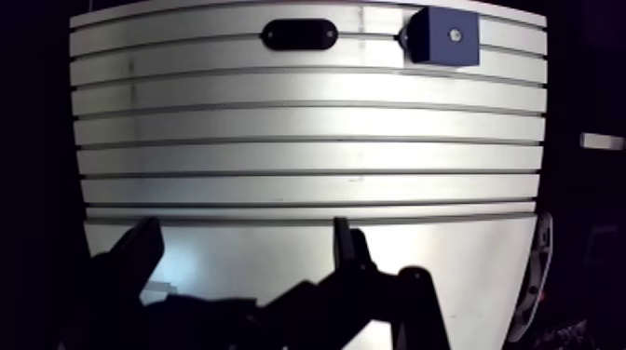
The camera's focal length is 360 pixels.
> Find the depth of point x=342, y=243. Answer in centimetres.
I'd estimate 14.1 centimetres.
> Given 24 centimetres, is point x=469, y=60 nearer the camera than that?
no
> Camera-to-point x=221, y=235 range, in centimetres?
About 53.2 centimetres.
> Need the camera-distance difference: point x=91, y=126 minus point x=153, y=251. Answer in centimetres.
My estimate is 33.8 centimetres.
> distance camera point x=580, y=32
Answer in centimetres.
It's 95.4 centimetres away.
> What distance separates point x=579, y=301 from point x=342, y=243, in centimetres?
I'd say 253.3 centimetres.
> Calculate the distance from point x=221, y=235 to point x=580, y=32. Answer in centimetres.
roughly 138.5 centimetres
